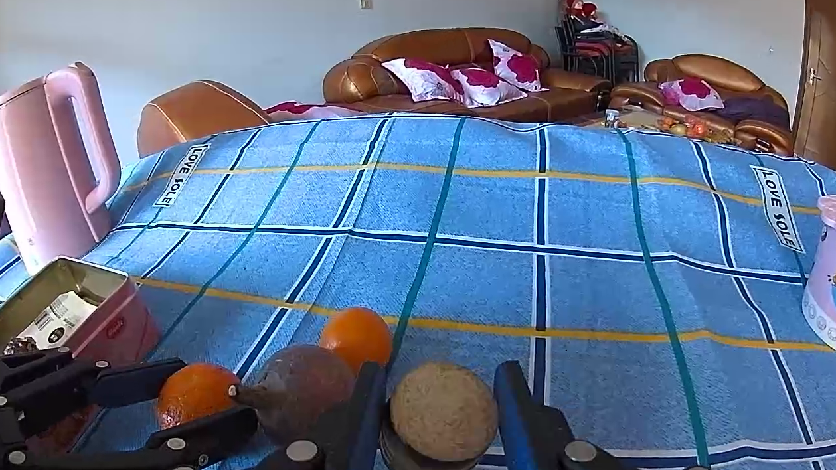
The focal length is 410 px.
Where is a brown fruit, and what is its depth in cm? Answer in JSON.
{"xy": [300, 380], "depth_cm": 14.5}
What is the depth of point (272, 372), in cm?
14.7
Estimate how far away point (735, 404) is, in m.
0.157
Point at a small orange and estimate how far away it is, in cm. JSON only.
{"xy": [356, 332], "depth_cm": 18.8}
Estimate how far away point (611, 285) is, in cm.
24.1
